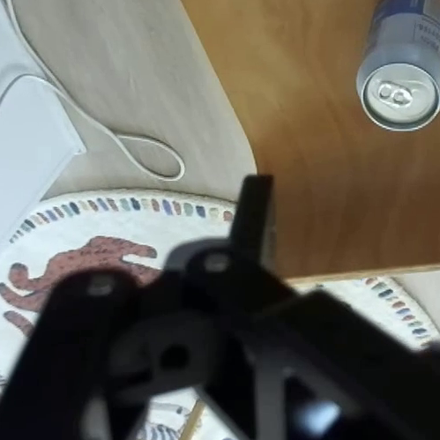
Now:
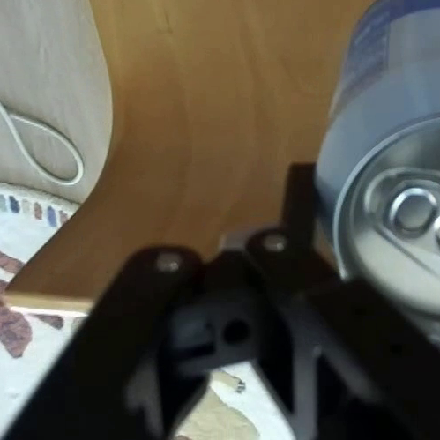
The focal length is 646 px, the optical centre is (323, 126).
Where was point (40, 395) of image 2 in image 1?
on the gripper
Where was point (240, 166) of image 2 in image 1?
[334, 177]
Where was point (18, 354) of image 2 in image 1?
hidden
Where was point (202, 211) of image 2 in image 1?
[318, 210]
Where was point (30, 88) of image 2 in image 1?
[127, 113]
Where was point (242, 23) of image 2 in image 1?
[321, 97]
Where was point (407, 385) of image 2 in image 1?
on the gripper
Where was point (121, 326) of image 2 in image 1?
on the gripper
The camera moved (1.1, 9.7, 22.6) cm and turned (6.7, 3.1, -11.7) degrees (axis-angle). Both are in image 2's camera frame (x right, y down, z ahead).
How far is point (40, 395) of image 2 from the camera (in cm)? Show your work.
Match in image 1: it moves with the camera, so can't triangulate
Depth ≈ 8.4 cm
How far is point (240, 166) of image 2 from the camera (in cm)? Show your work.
Match in image 1: (334, 177)
Lens distortion: small
With the camera's turn undone = (334, 177) rotated by (-6.7, -3.1, 11.7) degrees = (281, 251)
Shift in y = 251 - 166 = 85 px
Pixels from centre = 251 - 126 = 125 px
Depth = (focal length · move down - pixels from centre · move ahead) / shift = (646 · 9.7 - 125 · 22.6) / 85 = (6266.2 - 2825) / 85 = 3441.2 / 85 = 40.5 cm
